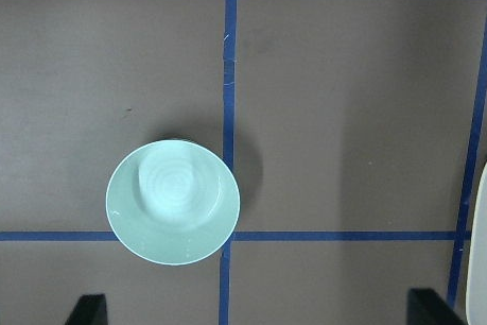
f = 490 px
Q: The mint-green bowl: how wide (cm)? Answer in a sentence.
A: It measures about 11.9 cm.
